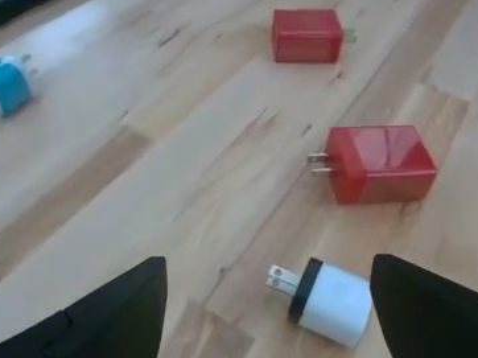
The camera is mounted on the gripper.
Looking at this photo, what's the depth of the white plug located at 332,303? Use inches. 7.8 inches.
Looking at this photo, what's the depth of the small blue plug located at 3,86? Use inches. 12.0 inches.
Looking at this photo, what's the depth of the red block located at 307,35? Use inches. 14.0 inches.
Looking at this photo, what's the depth of the red plug located at 379,163? Use inches. 10.2 inches.
Hey, how wide's the red block located at 307,35? Use inches. 2.4 inches.
